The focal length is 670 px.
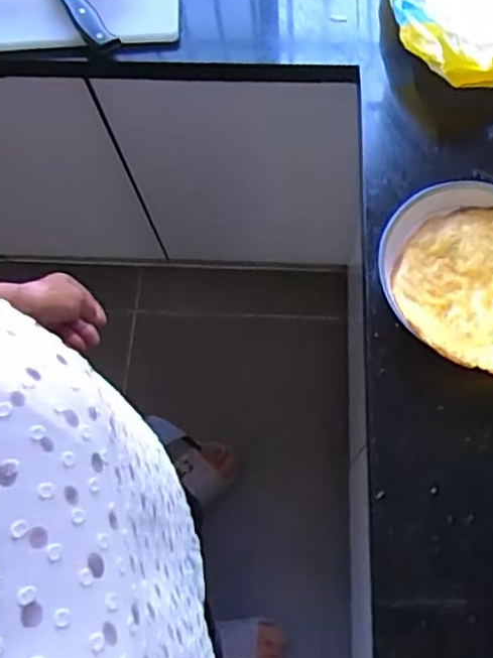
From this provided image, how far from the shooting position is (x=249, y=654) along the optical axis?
1254 mm

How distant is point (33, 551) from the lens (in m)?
0.218

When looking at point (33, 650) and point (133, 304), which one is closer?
point (33, 650)

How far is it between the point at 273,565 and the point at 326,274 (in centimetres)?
59.0

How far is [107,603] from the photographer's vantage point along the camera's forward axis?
233 millimetres

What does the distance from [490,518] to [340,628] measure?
0.770 metres

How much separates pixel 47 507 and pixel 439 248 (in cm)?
52.4

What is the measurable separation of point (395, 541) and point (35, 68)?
2.154 feet

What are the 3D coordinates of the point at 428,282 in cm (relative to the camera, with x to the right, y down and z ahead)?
(17.9, -4.7, 64.8)

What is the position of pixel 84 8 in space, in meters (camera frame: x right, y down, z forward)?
(-0.192, -0.377, 0.747)

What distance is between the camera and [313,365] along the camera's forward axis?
143.3 cm

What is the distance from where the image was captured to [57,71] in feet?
2.582

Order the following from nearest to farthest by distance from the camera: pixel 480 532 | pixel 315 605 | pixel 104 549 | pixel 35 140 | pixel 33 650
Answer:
pixel 33 650, pixel 104 549, pixel 480 532, pixel 35 140, pixel 315 605

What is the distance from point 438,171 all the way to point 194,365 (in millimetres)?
833

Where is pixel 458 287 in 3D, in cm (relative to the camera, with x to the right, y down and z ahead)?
(20.9, -4.2, 65.0)

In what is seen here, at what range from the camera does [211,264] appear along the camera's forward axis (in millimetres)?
1467

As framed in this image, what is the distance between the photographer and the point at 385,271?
0.654 meters

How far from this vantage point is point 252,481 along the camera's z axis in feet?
4.465

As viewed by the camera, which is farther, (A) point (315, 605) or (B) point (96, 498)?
(A) point (315, 605)

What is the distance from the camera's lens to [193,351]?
4.742 ft

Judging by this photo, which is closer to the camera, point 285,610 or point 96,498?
point 96,498

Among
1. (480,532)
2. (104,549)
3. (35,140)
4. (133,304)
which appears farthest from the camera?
(133,304)

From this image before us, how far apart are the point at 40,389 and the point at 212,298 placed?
1.241m
